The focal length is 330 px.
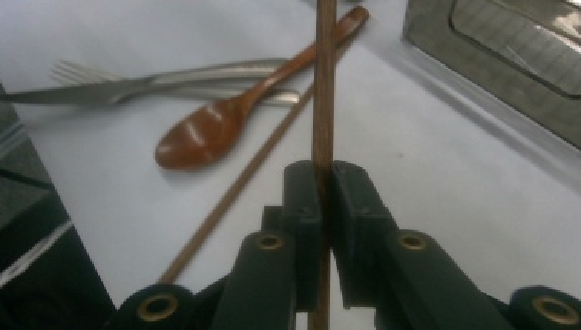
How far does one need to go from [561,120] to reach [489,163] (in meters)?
0.043

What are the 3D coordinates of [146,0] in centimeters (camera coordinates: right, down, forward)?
(-13.2, -15.1, 30.5)

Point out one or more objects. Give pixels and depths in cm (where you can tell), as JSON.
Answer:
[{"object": "fork", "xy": [86, 74], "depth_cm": 26.5}, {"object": "thin brown chopstick", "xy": [324, 65]}, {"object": "wooden spoon", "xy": [204, 134], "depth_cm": 21.6}]

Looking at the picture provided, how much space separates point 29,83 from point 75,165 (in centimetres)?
10.2

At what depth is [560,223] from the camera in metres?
0.178

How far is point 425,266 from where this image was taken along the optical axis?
0.061m

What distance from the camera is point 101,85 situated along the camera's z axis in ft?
0.830

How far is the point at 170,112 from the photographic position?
25.0 centimetres

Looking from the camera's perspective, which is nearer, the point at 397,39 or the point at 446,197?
the point at 446,197

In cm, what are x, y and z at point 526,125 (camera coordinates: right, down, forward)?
(14.5, -2.5, 20.2)

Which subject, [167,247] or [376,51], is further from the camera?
[376,51]

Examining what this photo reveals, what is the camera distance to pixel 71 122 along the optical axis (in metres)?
0.262

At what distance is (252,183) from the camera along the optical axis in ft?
0.710

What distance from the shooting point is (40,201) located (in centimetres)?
37.9

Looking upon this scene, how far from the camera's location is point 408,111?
219 mm

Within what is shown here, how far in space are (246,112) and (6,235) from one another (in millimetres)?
337

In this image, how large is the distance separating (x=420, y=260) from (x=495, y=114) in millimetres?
186

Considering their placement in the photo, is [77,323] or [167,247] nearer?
[167,247]
